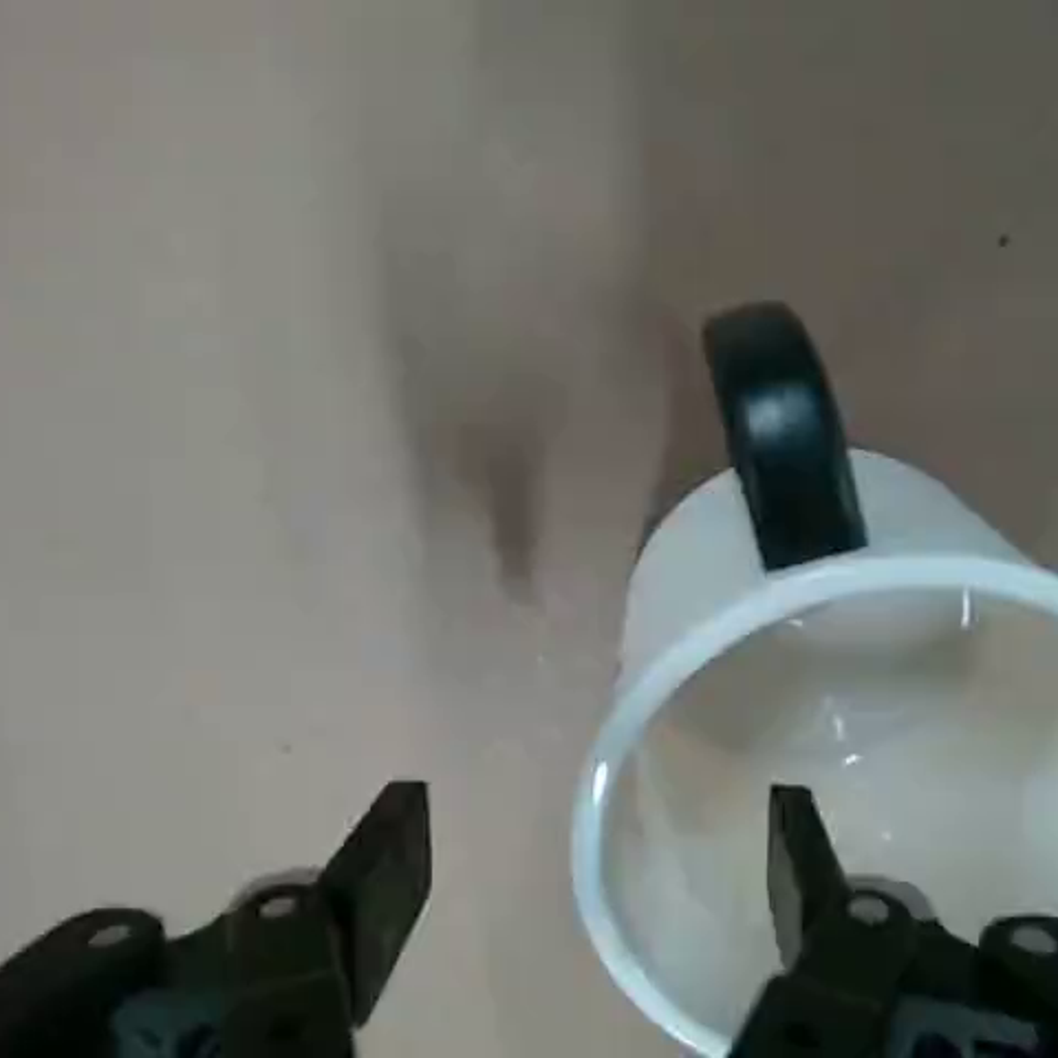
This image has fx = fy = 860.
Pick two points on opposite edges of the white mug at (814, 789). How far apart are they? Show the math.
True span ≈ 8.9 cm
Edges: (630, 998), (1021, 555)
Span in pixels = sqrt((1021 - 630)^2 + (998 - 555)^2) = 591 px
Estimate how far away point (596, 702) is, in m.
0.21
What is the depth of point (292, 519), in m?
0.20
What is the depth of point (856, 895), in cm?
10.6
